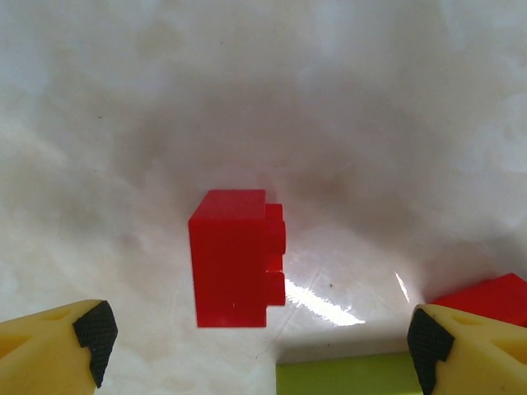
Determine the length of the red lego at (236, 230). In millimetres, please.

41

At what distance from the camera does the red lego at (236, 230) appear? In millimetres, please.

84

